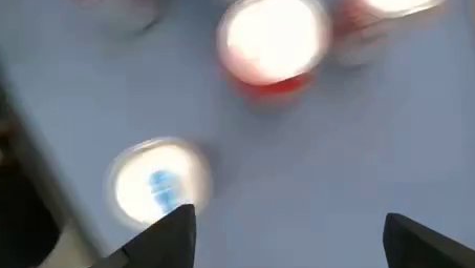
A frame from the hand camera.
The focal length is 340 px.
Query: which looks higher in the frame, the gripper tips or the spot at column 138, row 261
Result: the gripper tips
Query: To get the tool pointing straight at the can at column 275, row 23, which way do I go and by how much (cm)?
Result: left 0.3 cm, up 6.7 cm
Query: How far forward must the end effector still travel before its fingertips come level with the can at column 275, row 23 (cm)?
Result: 13.3 cm
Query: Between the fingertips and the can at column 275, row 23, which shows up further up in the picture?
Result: the can at column 275, row 23
